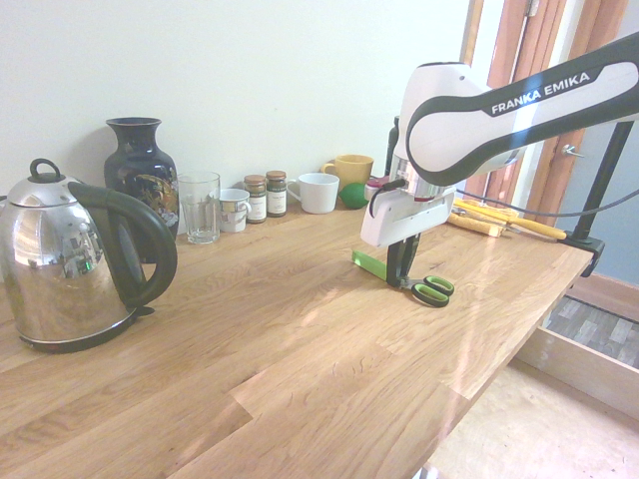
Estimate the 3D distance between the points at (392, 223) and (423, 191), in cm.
6.4
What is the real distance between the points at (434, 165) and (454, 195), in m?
0.245
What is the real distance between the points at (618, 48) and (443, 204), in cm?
35.2
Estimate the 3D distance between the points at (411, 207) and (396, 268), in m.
0.119
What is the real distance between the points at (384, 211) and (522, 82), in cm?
23.3
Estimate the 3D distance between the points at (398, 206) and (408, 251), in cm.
12.2
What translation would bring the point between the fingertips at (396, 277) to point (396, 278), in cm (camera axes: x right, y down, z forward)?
-0.4, 0.0, -1.8
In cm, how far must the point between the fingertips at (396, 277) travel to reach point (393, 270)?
2.6
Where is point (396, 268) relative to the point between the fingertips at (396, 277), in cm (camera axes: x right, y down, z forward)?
-0.6, -1.8, -2.8
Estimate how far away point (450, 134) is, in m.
0.406
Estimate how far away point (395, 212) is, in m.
0.566
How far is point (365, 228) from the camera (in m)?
0.569
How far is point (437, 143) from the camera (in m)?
0.415
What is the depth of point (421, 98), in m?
0.513
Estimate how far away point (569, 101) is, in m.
0.339
